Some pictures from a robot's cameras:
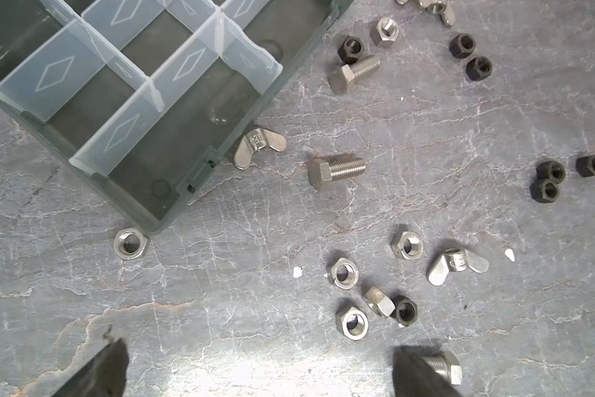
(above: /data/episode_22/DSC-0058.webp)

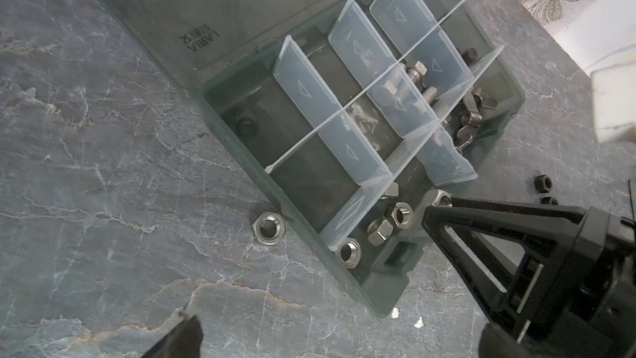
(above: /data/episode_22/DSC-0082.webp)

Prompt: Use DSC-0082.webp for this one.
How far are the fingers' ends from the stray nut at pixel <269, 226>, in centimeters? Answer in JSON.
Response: {"answer_cm": 14.7}

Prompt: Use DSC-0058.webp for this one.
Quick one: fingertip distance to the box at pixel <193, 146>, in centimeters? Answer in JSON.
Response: {"answer_cm": 19.4}

